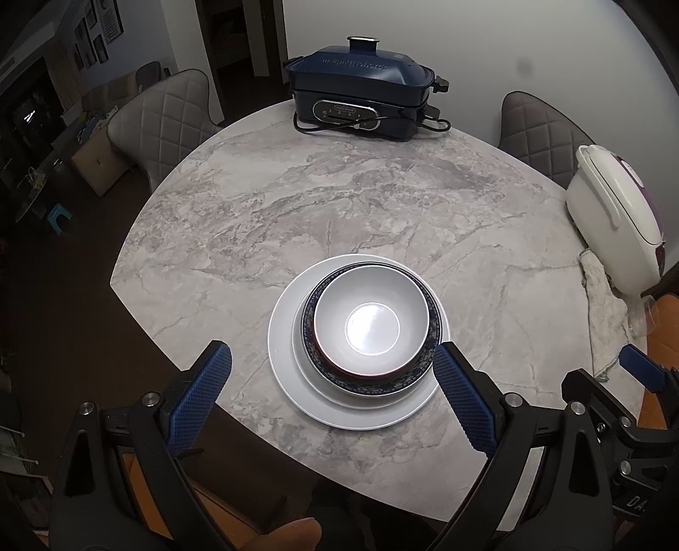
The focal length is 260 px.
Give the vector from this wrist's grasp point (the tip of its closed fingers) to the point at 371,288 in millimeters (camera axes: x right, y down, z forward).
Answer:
(40, -19, 136)

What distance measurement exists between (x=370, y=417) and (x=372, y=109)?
0.521 meters

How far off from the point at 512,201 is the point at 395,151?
0.270 metres

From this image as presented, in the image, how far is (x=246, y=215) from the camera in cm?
41.2

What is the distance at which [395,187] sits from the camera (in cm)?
44.0

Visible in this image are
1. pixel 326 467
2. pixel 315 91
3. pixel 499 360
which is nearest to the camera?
pixel 326 467

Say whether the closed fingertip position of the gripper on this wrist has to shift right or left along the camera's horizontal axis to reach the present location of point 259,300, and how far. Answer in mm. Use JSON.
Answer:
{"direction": "left", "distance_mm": 97}

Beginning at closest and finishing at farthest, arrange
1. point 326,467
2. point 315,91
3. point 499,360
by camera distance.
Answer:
point 326,467, point 499,360, point 315,91

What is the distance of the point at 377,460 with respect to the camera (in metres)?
0.239

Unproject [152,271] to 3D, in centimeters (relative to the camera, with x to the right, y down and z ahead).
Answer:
(-30.2, -0.2, 36.4)

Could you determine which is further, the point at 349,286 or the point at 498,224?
the point at 498,224

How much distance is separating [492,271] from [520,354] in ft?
0.448

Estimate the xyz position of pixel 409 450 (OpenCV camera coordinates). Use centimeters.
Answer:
(8.8, 20.6, 24.3)

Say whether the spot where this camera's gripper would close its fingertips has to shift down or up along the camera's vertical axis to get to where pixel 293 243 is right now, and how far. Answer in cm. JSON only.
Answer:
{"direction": "up", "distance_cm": 7.9}

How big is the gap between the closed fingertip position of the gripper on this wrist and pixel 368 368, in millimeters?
114

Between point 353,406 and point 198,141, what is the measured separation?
1067 millimetres

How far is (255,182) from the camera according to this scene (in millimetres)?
452

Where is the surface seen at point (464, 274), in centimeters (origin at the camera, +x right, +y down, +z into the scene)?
(19.3, 0.3, 35.2)

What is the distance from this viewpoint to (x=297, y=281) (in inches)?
12.81

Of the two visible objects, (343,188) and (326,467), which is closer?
(326,467)

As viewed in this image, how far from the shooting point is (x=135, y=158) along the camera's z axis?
677 mm

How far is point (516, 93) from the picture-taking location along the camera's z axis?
1.885 ft

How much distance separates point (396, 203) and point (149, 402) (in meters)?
0.424

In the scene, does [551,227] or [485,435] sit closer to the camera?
[485,435]

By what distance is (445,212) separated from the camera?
41.1 cm

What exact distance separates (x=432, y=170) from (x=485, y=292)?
267 mm

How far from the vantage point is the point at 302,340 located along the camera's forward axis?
9.93 inches
